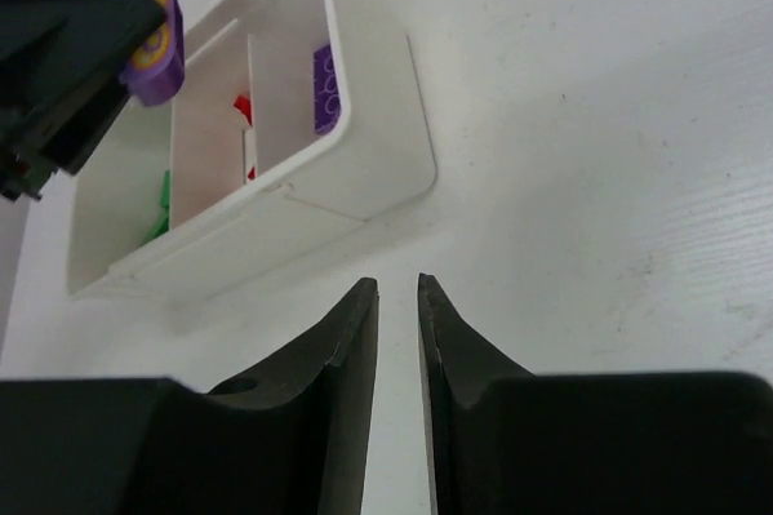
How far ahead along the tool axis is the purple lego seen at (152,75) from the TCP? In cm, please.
10.8 centimeters
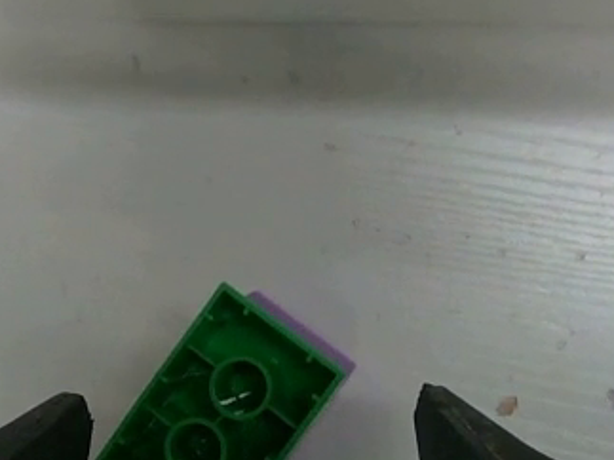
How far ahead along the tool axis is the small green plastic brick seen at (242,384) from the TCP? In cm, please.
0.7 centimeters
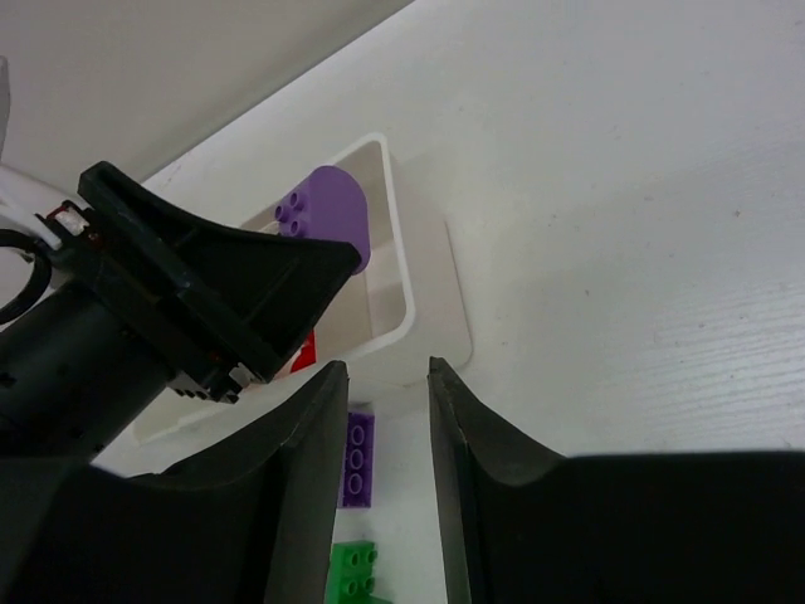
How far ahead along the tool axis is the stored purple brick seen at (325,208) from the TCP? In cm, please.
12.2 centimeters
